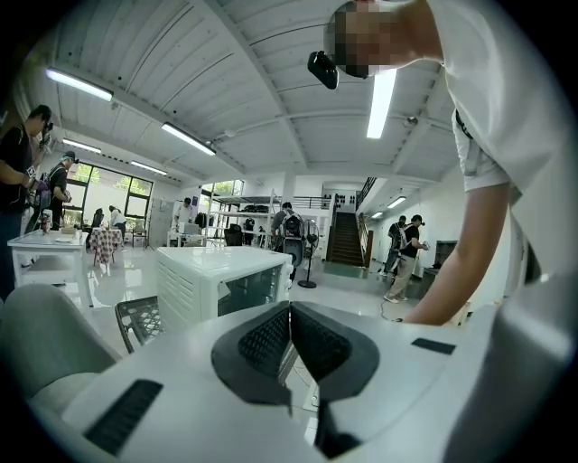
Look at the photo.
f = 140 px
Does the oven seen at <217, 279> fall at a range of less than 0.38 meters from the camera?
Yes
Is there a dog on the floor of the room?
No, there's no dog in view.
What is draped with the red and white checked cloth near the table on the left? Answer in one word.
Chair
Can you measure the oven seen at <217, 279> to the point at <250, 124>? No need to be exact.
2.8 meters
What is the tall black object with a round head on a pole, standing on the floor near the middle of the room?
It is a standing fan.
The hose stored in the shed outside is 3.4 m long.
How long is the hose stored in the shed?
It is 3.4 m long.
